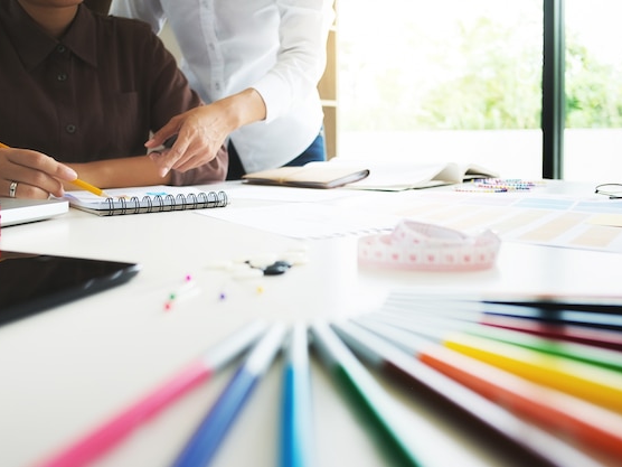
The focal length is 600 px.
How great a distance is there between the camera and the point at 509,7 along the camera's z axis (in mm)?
2694

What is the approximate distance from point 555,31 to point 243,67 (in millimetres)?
1305

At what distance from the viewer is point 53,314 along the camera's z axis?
34cm

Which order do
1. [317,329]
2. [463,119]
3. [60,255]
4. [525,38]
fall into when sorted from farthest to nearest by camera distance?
1. [463,119]
2. [525,38]
3. [60,255]
4. [317,329]

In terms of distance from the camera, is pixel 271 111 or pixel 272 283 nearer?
pixel 272 283

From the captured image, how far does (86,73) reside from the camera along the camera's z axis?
127 centimetres

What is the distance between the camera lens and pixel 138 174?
1.12 m

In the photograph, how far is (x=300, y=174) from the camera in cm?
119

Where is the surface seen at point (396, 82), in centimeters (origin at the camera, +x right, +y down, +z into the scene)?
(48, -85, 336)

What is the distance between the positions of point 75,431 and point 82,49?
121 cm

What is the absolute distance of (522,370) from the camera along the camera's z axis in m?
0.21

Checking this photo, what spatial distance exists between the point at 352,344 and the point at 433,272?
0.66 feet

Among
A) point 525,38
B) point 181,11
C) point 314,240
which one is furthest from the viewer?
point 525,38

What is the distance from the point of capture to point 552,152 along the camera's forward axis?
2.27m

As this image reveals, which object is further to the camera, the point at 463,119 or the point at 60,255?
the point at 463,119

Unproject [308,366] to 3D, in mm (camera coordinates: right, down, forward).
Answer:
(-1, 55, 246)

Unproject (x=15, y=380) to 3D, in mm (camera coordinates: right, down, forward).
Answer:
(-127, 63, 254)

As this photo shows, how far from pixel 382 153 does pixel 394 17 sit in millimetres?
762

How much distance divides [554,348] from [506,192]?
83cm

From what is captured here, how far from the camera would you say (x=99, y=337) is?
306 mm

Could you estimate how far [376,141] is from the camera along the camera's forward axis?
11.7 ft

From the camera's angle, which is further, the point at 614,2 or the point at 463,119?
the point at 463,119

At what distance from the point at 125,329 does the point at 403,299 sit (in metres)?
0.16
